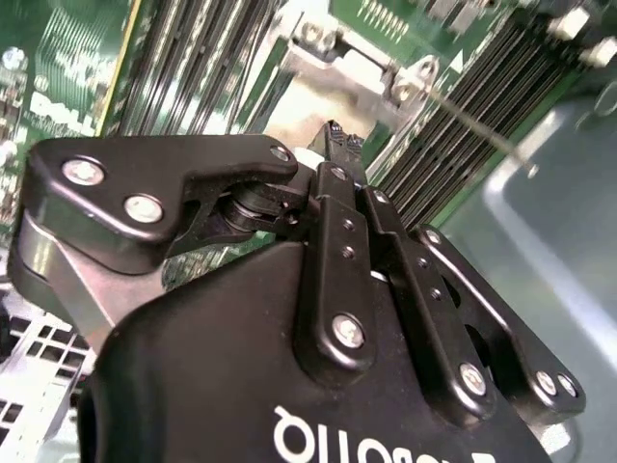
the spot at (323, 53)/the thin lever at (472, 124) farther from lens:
thin lever at (472, 124)
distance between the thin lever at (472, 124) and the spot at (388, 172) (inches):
1.7
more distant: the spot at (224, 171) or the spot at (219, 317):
spot at (224, 171)
